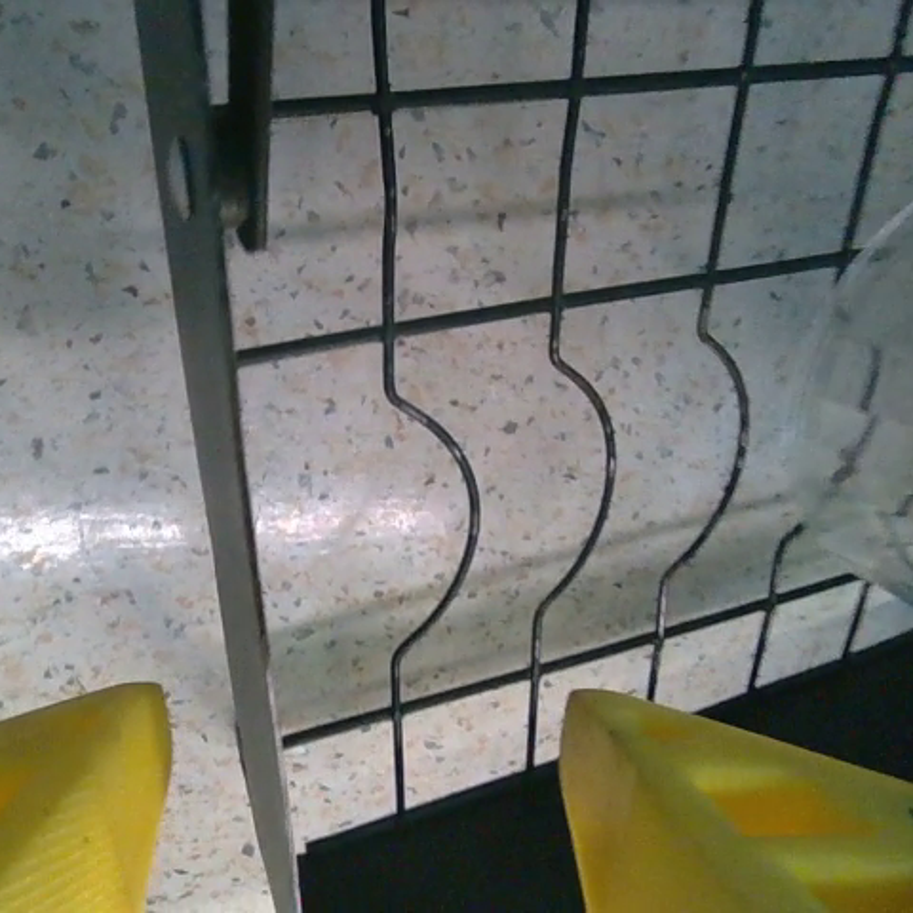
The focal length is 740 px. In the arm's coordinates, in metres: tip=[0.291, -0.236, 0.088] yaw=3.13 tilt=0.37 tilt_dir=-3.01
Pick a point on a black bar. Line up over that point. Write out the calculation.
Black bar: at (563, 664)
Where the gripper would land: (236, 479)
Gap right in the image ~ 0.091 m
Gap up in the image ~ -0.075 m
Image right, in the arm's axes = (cos(yaw), sin(yaw)) = (cos(3.13), sin(3.13)) = (-1.000, 0.012)
Image up, in the arm's axes = (-sin(yaw), cos(yaw)) = (-0.012, -1.000)
Move = gap right * image right + gap up * image up = 0.091 * (-1.000, 0.012) + (-0.075) * (-0.012, -1.000) = (-0.090, 0.076) m
Goal = tip + move = (0.291, -0.236) + (-0.090, 0.076) = (0.201, -0.160) m
Length of the move = sqrt((-0.090)**2 + 0.076**2) = 0.118 m
Already lined up (within 0.02 m)? 0.118 >= 0.02, so no
